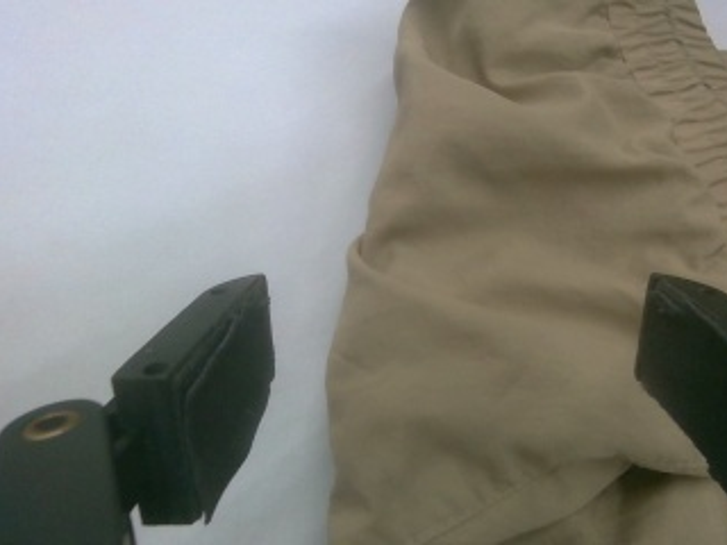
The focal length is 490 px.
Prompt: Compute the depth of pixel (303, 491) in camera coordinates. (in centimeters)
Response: Roughly 14.6 cm from the viewpoint.

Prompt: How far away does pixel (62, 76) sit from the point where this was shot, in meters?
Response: Looks like 0.232 m.

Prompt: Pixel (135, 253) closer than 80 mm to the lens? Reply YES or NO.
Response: NO.

